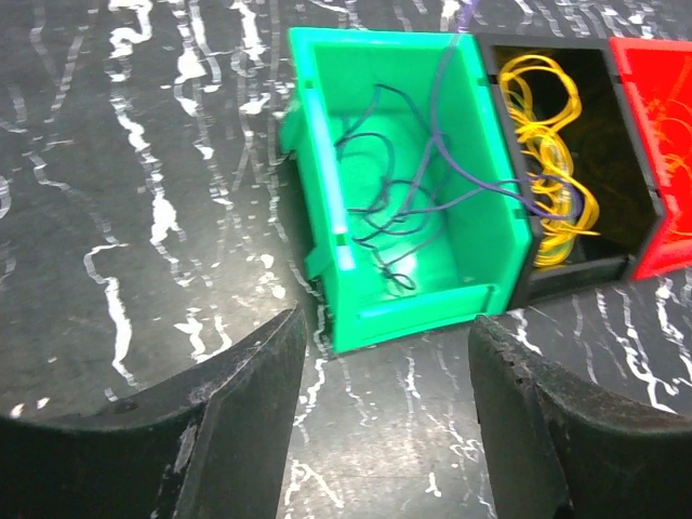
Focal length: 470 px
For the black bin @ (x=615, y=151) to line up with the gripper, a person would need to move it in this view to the left.
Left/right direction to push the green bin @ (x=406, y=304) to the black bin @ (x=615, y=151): right.
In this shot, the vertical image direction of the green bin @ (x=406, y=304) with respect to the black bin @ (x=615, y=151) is down.
